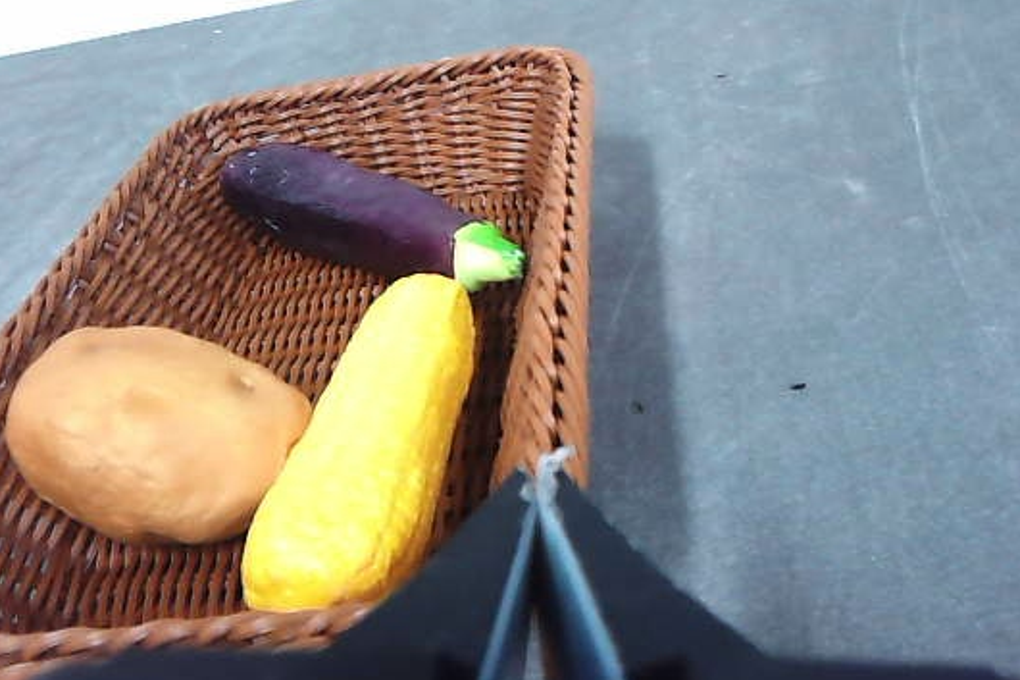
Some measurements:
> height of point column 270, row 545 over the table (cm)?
5.2
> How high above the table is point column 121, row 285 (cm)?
4.7
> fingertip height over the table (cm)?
10.5
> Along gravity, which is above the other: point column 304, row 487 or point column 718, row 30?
point column 304, row 487
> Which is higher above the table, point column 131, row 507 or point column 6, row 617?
point column 131, row 507
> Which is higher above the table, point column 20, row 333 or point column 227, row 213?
point column 20, row 333
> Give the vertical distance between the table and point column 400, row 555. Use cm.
4.1
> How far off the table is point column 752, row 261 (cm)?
0.0
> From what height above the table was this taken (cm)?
20.8
